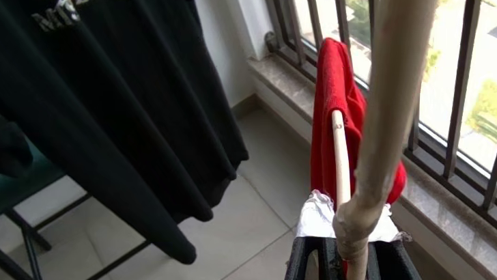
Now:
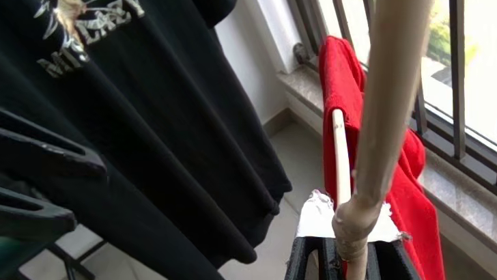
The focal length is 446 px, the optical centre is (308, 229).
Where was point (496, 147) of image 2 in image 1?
[444, 142]
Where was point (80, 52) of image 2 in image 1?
[72, 11]
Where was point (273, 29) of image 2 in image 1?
[246, 15]
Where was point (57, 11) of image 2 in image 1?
out of view
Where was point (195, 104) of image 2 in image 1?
[175, 76]
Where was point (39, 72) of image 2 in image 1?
[33, 25]
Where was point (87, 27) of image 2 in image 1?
out of view
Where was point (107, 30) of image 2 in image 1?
out of view
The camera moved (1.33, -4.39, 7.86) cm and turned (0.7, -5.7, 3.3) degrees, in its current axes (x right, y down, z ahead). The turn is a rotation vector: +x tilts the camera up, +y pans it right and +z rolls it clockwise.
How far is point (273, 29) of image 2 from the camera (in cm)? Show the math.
In image 1: (246, 15)
Lens distortion: small
With the camera's turn undone = (246, 15) rotated by (-0.7, 5.7, -3.3) degrees = (279, 26)
Disparity in x = 279 − 273 = 6 px, too small to triangulate
Depth ≈ 145.4 cm
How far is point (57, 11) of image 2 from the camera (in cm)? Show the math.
In image 1: out of view, so can't triangulate
Depth ≈ 54.0 cm
